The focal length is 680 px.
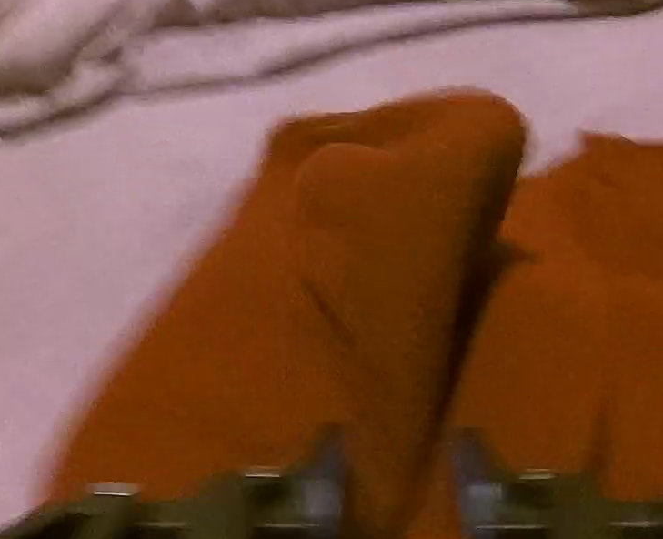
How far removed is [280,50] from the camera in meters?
0.57

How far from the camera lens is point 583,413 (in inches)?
6.31

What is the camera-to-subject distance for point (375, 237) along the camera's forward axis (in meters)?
0.18

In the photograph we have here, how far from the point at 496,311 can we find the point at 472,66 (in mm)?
297

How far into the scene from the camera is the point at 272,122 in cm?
47.2

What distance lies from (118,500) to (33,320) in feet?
1.04

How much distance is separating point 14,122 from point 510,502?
0.74m

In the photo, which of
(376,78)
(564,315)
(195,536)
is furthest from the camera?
(376,78)

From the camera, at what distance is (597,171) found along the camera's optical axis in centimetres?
28.9

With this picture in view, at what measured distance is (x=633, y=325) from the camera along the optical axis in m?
0.19

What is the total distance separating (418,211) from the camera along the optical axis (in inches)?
7.19

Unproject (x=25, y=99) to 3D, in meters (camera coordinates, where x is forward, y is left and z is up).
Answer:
(0.703, 0.352, 0.192)

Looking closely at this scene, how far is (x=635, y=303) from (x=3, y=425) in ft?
0.94

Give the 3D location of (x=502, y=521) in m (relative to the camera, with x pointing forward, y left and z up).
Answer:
(0.090, -0.024, -0.036)

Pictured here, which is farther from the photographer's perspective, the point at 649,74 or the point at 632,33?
the point at 632,33

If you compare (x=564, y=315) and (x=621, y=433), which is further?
(x=564, y=315)

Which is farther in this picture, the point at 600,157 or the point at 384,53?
the point at 384,53

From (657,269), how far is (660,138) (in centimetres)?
11.2

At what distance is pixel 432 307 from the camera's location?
0.17 metres

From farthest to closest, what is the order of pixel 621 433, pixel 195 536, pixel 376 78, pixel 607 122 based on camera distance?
1. pixel 376 78
2. pixel 607 122
3. pixel 621 433
4. pixel 195 536

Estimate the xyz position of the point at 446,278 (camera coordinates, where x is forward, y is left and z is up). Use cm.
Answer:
(17.5, -3.0, -0.2)

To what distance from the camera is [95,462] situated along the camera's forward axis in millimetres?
180

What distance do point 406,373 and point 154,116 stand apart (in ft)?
1.54
